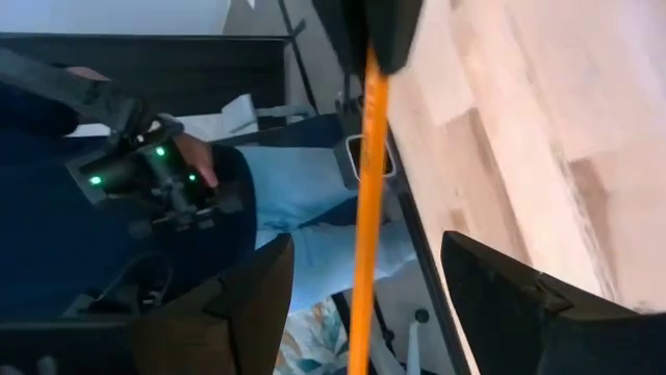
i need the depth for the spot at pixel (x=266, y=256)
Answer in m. 0.084
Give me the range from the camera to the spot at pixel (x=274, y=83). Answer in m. 2.239
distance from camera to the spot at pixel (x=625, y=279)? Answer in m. 0.186
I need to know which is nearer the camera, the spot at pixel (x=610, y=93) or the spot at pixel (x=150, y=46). spot at pixel (x=610, y=93)
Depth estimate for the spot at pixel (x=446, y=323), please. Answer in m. 0.309
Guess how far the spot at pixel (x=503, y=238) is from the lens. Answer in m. 0.245
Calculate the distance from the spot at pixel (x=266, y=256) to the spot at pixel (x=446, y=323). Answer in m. 0.276
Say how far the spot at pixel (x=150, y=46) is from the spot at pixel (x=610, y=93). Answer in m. 2.196
